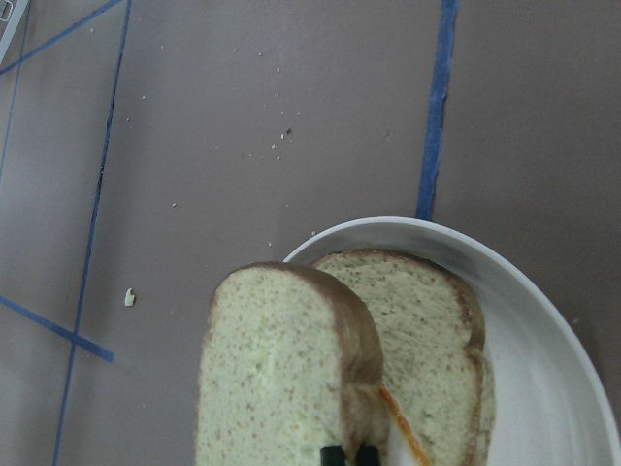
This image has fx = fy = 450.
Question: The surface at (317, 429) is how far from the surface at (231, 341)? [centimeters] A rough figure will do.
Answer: 5

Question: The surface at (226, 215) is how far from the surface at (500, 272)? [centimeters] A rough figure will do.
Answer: 22

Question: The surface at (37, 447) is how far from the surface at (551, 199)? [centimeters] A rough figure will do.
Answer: 59

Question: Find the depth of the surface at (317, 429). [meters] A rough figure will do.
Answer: 0.14

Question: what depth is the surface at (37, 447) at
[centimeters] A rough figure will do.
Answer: 51

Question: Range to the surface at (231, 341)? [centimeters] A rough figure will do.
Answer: 18

